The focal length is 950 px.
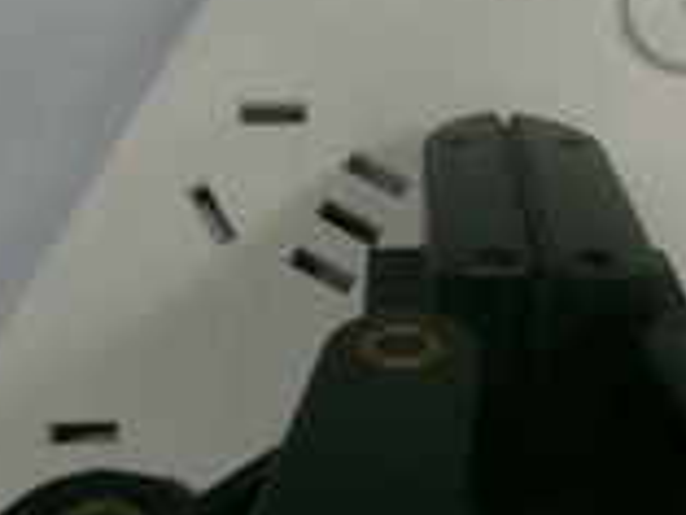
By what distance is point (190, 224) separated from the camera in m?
0.11

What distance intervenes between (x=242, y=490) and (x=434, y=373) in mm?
17

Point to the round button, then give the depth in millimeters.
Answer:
(683, 10), 111 millimeters

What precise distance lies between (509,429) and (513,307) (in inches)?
0.46

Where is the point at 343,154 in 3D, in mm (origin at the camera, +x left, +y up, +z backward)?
(0, 12, -113)

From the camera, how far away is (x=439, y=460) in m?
0.06

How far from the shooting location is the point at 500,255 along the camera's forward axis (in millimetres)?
82

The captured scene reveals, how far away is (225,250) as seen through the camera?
112 mm

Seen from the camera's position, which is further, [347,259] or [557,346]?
[347,259]

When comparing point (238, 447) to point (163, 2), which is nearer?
point (238, 447)

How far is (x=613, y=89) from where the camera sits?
11.2 centimetres

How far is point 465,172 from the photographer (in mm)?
93

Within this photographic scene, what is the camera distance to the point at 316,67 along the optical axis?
11.5 cm

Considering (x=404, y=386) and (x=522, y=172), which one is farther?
(x=522, y=172)

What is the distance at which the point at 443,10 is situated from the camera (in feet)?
0.38

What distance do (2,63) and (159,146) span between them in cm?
5.0

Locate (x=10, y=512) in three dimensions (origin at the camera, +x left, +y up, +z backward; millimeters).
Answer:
(22, -17, -65)

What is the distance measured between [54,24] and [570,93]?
83 millimetres
